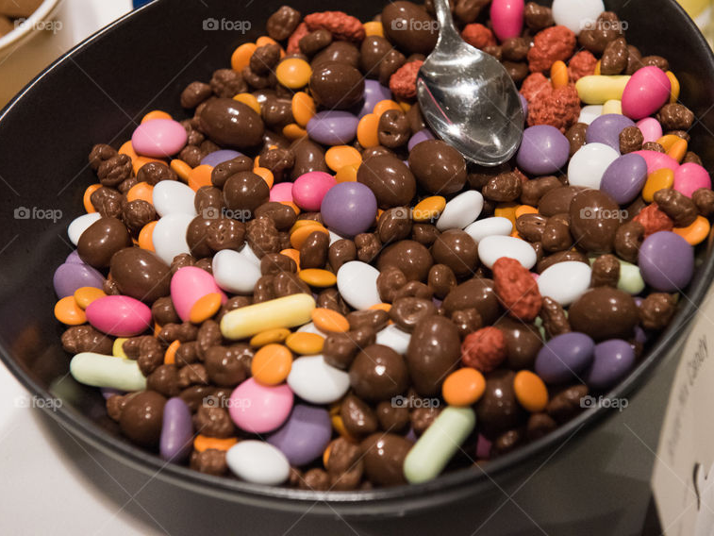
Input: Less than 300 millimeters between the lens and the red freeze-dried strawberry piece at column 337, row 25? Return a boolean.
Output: false
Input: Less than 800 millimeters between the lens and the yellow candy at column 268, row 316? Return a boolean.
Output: true
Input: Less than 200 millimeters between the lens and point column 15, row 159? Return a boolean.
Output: false
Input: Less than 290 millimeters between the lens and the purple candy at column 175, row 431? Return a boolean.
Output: false
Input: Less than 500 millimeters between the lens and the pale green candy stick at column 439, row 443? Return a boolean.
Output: true
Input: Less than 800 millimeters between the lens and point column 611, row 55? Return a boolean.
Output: true
